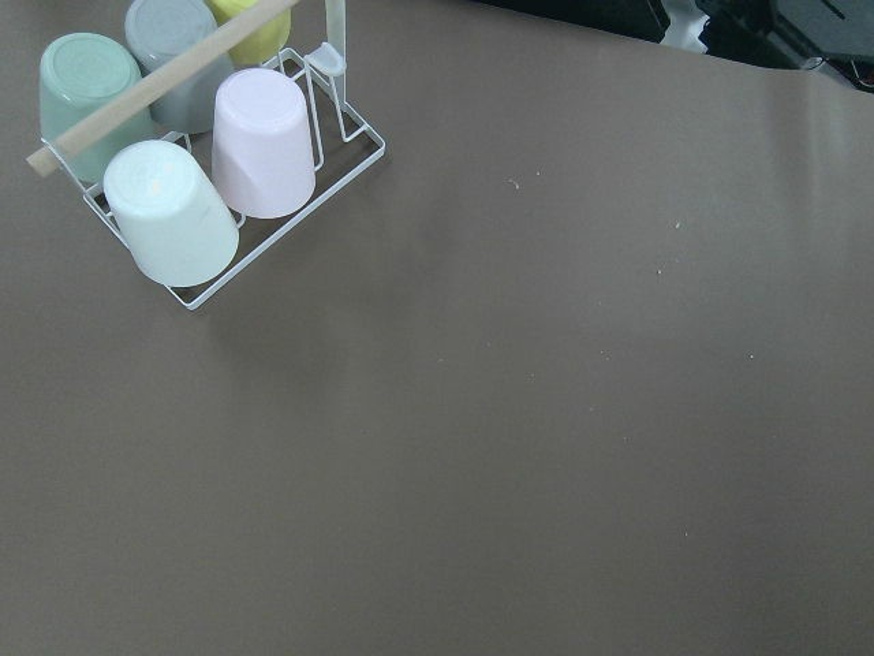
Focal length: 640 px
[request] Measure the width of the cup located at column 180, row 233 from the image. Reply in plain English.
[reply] The cup located at column 180, row 233 has a width of 0.065 meters.
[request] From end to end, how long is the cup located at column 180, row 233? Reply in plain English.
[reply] Measured along its longest side, the cup located at column 180, row 233 is about 0.101 meters.
